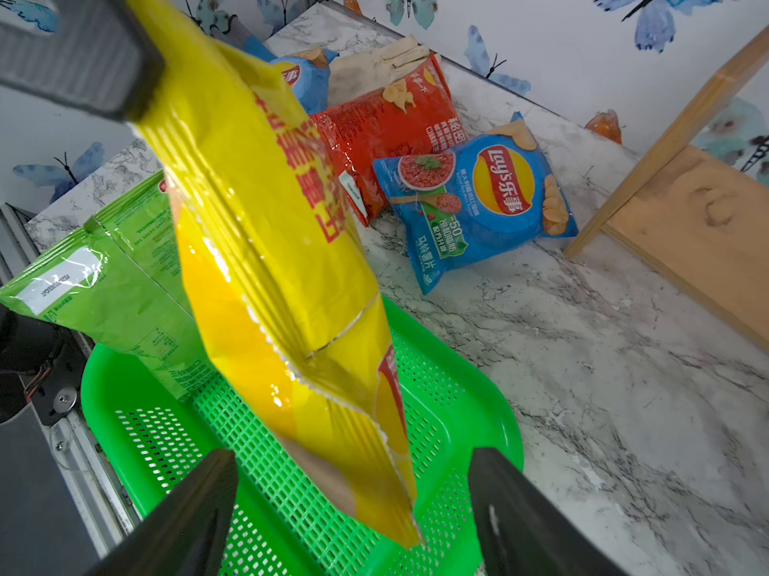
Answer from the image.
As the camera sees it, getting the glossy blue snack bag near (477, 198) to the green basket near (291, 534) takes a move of 208mm to the left, 330mm down and 49mm back.
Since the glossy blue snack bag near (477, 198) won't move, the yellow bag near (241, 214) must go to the right in the image to meet it.
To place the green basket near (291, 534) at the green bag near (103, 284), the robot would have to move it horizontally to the left in the image.
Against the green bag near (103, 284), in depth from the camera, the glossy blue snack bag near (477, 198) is farther.
